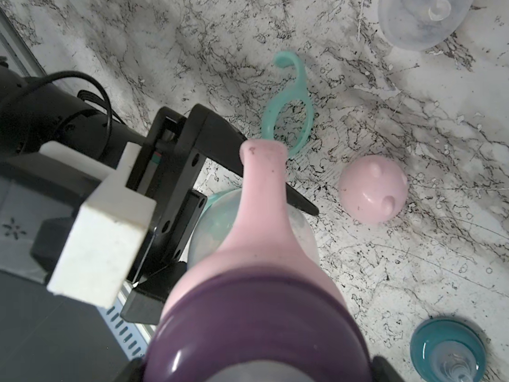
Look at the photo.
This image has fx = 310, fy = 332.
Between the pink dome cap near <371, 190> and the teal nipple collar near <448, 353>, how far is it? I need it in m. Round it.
0.17 m
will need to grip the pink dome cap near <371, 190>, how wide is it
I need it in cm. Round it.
6 cm
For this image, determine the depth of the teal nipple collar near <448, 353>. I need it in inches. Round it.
12 in
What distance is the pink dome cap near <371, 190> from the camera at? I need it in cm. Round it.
29 cm
